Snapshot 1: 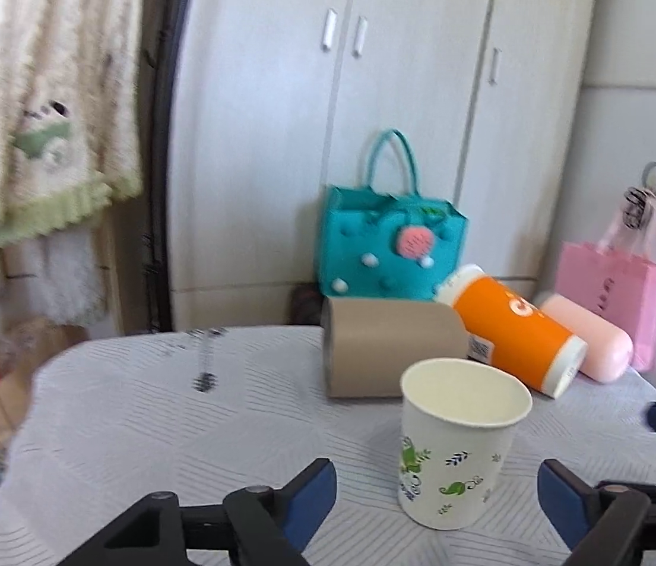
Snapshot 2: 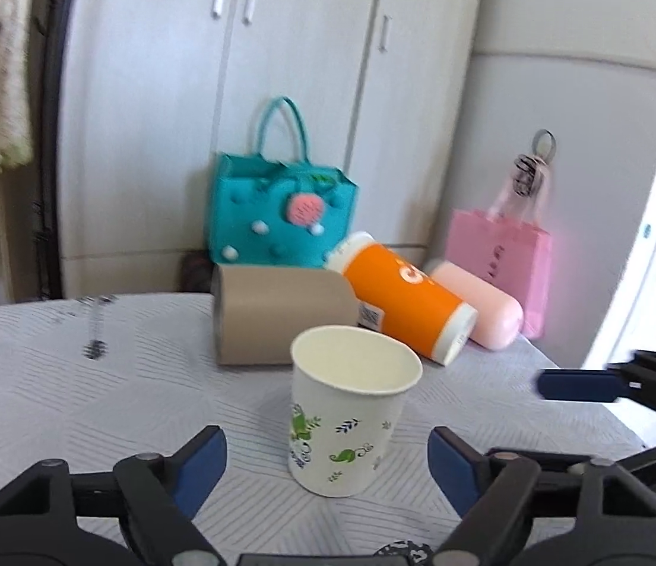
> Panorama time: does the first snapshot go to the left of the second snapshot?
yes
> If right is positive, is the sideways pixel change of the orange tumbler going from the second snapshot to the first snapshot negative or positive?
positive
